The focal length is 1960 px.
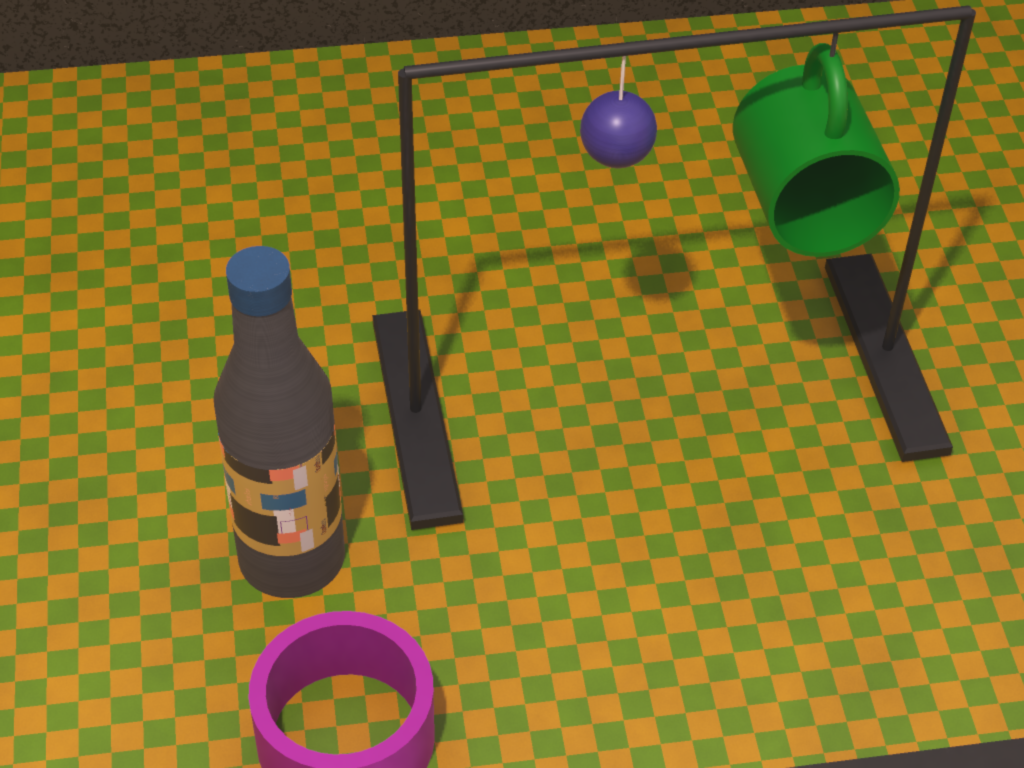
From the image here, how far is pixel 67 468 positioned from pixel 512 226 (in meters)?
0.328

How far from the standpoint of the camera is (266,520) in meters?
1.029

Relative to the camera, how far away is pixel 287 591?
3.536 feet

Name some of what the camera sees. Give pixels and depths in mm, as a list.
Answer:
- ball [618, 129]: 996 mm

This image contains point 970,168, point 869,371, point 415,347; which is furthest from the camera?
point 970,168

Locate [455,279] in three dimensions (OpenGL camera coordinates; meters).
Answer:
(-0.036, 0.066, -1.242)

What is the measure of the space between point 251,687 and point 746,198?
50.0 centimetres

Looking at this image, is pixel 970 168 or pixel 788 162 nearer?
pixel 788 162

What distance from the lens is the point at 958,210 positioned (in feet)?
4.232

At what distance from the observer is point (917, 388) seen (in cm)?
117.3

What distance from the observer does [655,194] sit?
129.5cm

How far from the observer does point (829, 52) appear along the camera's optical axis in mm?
1006

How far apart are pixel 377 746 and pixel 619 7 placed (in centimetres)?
63.6

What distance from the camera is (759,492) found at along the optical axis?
1.136 m

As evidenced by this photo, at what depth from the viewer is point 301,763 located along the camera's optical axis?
3.156ft

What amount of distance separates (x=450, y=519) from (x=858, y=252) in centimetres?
34.0

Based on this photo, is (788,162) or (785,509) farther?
(785,509)

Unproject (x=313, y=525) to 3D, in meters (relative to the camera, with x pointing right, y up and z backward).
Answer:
(-0.105, -0.075, -1.041)
